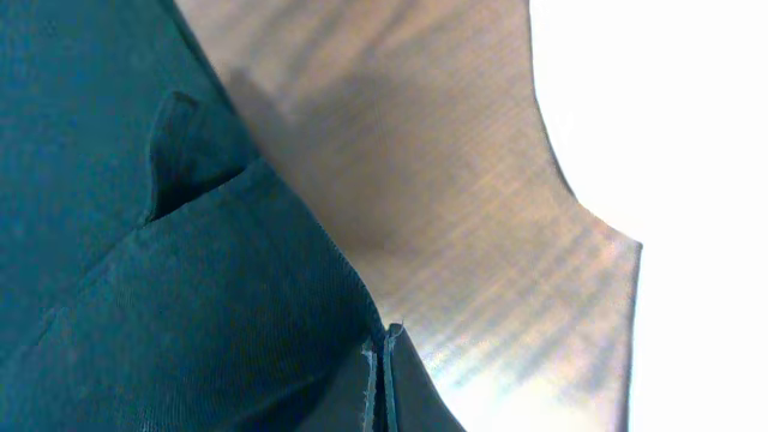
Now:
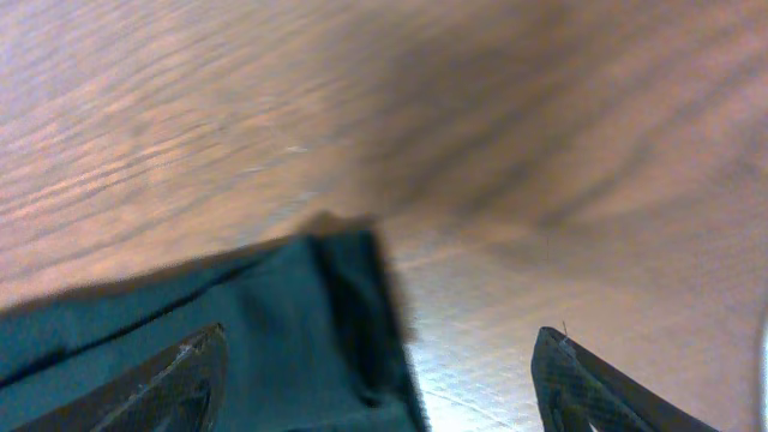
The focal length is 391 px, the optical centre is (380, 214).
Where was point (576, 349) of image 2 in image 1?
on the gripper
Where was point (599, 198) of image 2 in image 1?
[393, 28]
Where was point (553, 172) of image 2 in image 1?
[354, 17]
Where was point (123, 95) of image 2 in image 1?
out of view
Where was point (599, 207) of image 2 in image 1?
[395, 34]
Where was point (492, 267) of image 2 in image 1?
[327, 103]
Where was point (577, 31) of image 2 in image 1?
out of view
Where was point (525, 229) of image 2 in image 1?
[344, 66]
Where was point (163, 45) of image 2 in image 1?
out of view
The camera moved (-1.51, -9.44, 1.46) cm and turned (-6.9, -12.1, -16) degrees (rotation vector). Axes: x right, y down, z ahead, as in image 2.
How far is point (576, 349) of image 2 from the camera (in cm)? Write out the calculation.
In image 1: it moves with the camera, so can't triangulate
Estimated depth ≈ 8.2 cm
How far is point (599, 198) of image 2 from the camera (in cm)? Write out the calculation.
In image 1: (393, 28)
Lens distortion: small
With the camera's turn undone = (393, 28) rotated by (6.9, 12.1, 16) degrees = (545, -19)
Shift in y = -19 − 198 = -217 px
Pixels from centre = -19 − 214 = -233 px
Depth = (focal length × move down − pixels from centre × move ahead) / shift = (391 × (-9.44) − (-233) × 1.46) / (-217) = (-3691.04 − (-340.18)) / (-217) = -3350.86 / (-217) = 15.4 cm
